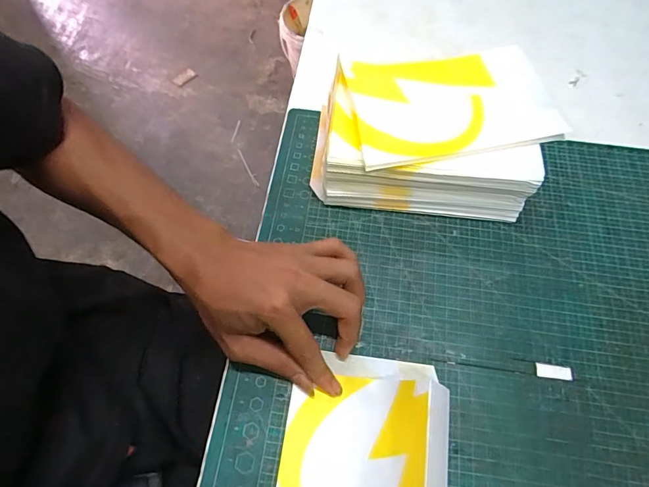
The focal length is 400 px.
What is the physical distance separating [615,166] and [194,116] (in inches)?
51.12

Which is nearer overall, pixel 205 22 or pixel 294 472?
pixel 294 472

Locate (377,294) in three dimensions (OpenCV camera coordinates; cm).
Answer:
(4.6, 4.4, 34.9)

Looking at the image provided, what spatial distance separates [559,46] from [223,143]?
3.426 ft

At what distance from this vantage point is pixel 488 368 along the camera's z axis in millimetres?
322

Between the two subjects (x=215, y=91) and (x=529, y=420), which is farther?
(x=215, y=91)

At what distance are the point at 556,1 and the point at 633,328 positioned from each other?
0.42 metres

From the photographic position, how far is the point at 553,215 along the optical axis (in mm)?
381

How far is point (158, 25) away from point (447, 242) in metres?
1.83

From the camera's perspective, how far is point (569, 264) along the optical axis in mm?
361

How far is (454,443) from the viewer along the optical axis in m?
0.30

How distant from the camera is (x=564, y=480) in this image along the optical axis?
0.947 feet

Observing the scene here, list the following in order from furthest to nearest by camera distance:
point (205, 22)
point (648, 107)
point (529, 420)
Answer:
point (205, 22), point (648, 107), point (529, 420)

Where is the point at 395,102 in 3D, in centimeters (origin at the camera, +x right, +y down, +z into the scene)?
(6.5, -12.9, 36.9)

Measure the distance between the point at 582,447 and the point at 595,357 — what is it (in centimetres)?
7.1

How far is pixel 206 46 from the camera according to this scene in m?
1.57

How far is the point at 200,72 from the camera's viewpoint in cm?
150.0

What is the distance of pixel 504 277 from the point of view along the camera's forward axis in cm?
35.5

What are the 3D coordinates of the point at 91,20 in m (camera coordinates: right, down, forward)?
(-0.975, -0.932, 1.677)

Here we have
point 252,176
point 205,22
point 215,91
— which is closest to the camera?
point 252,176

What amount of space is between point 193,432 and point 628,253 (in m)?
0.44

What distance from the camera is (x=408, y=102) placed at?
366mm
